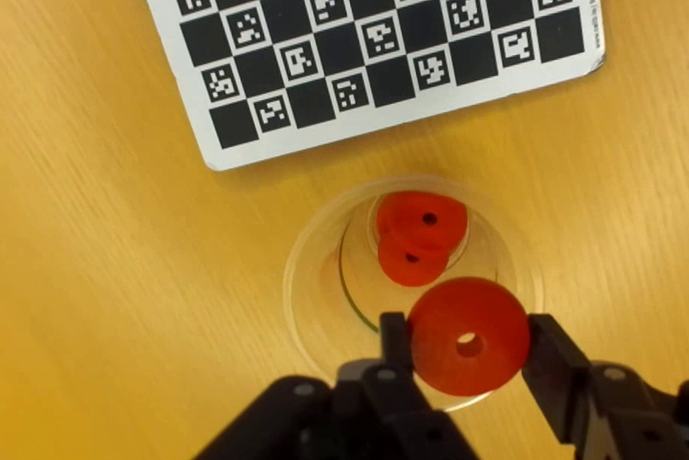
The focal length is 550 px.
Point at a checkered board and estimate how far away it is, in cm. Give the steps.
Location: (304, 73)
Edge pixels: (178, 84), (549, 84)
Span in pixels = 549 − 178 = 371 px
Physical span ≈ 17.8 cm
Depth = focal length × physical span ÷ span in pixels = 550 × 17.8 ÷ 371 = 26.4 cm
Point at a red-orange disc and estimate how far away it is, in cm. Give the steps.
Location: (467, 316)
Edge pixels: (462, 277), (477, 394)
Span in pixels = √((477 − 462)² + (394 − 277)²) = 118 px
Physical span ≈ 3.6 cm
Depth = focal length × physical span ÷ span in pixels = 550 × 3.6 ÷ 118 = 16.8 cm
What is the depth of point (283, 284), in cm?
32.1
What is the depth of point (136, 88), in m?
0.29
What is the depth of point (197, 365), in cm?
34.8
